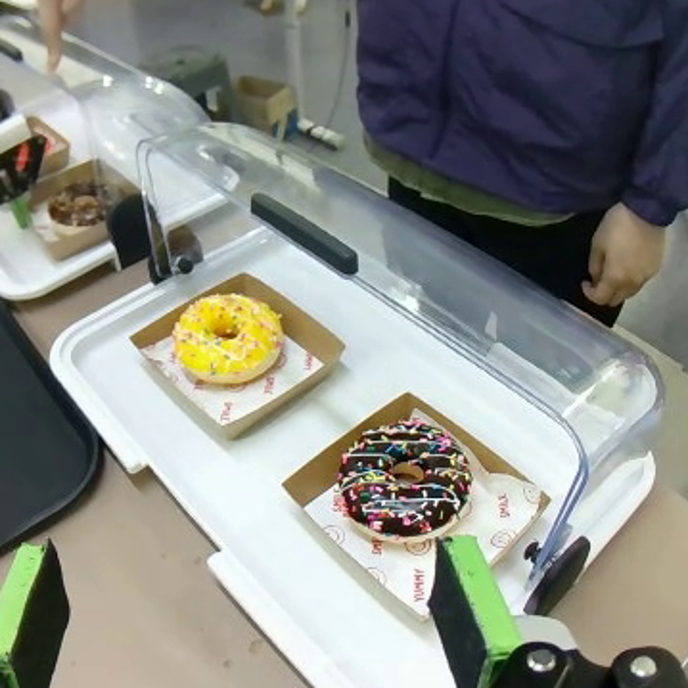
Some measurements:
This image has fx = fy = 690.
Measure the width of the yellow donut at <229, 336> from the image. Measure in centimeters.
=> Probably around 9.0 cm.
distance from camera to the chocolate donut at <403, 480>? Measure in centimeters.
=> Close to 46.5 cm.
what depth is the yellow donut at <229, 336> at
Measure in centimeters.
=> Looks like 60.0 cm.
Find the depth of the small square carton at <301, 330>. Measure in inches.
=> Looks like 23.8 in.
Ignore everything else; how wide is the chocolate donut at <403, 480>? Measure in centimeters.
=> About 9.0 cm across.
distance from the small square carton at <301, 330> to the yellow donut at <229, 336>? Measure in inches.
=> Around 2.5 in.
